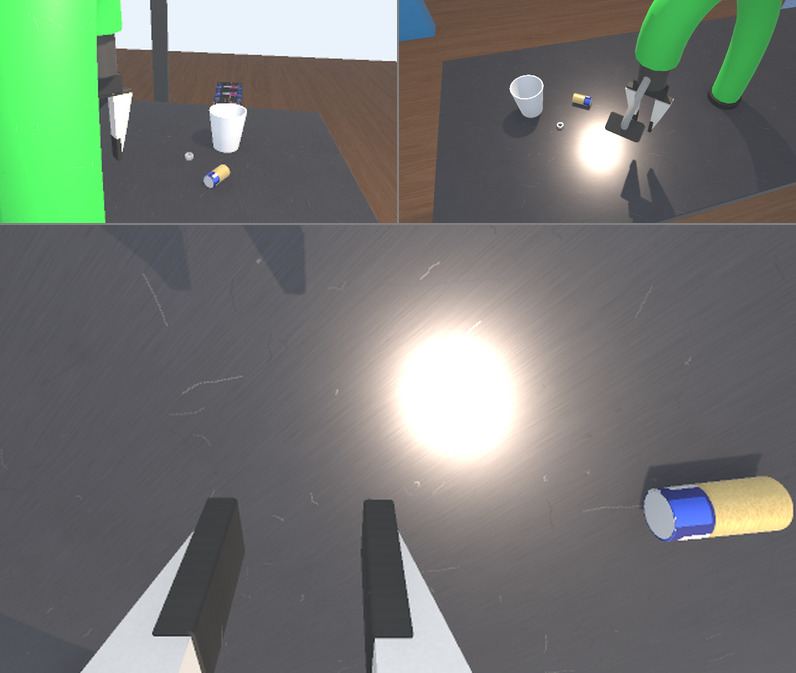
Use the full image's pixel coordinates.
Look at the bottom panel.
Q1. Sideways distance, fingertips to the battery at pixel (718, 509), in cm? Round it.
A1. Right: 18 cm.

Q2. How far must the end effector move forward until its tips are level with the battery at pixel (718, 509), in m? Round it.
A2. 0.06 m.

